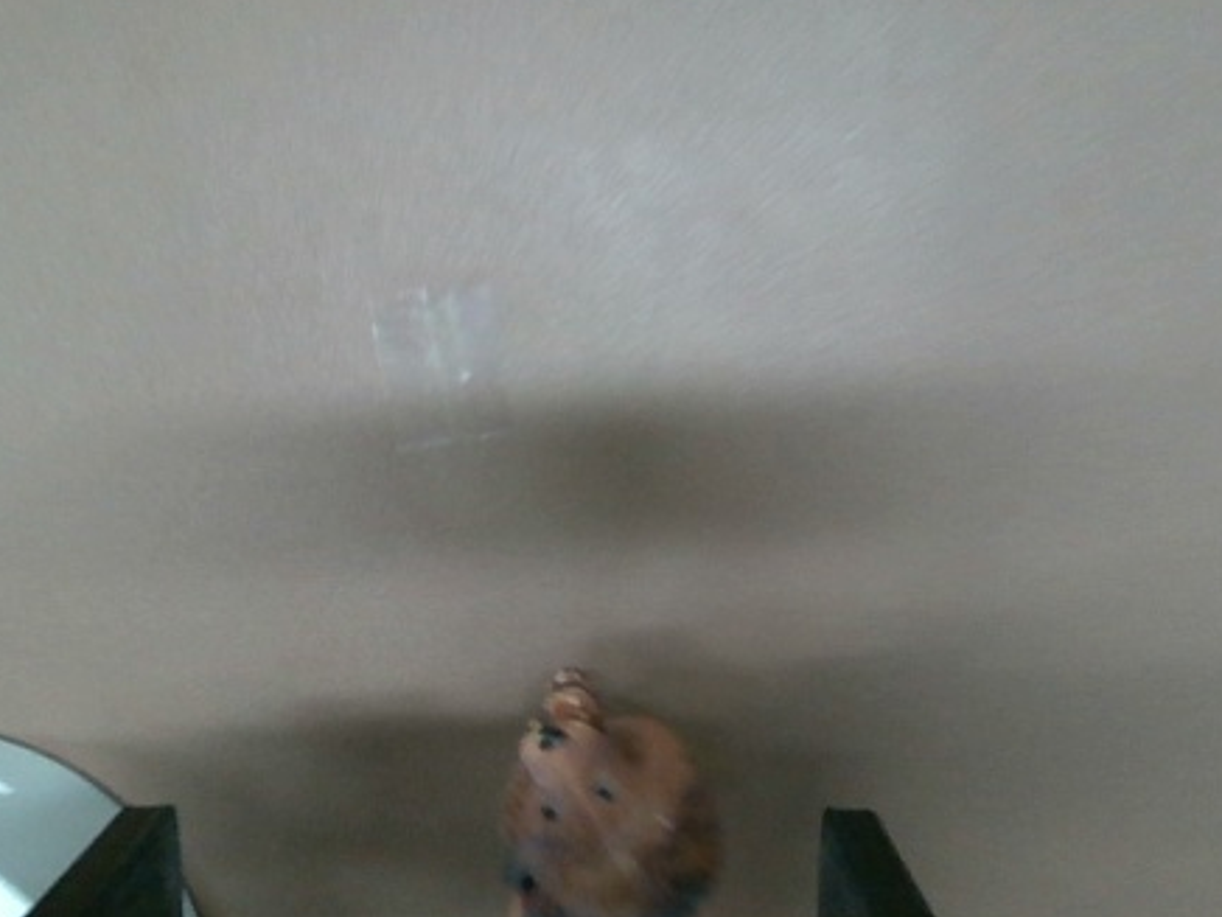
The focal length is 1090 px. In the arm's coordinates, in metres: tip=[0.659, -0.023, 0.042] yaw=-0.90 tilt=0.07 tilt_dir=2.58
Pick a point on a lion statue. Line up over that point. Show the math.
Lion statue: at (606, 845)
Spot straight below the gripper: (508, 817)
Gap right in the image ≈ 0.016 m
Gap up in the image ≈ -0.001 m
Image right, in the arm's axes = (cos(yaw), sin(yaw)) = (cos(-0.90), sin(-0.90)) = (0.622, -0.783)
Image up, in the arm's axes = (-sin(yaw), cos(yaw)) = (0.783, 0.622)
Move = gap right · image right + gap up · image up = 0.016 · (0.622, -0.783) + (-0.001) · (0.783, 0.622) = (0.009, -0.013) m
Target = tip + move = (0.659, -0.023) + (0.009, -0.013) = (0.668, -0.036) m
Length of the move = √(0.009² + (-0.013)²) = 0.016 m
Already lined up (within 0.02 m)? 0.016 < 0.02, so yes
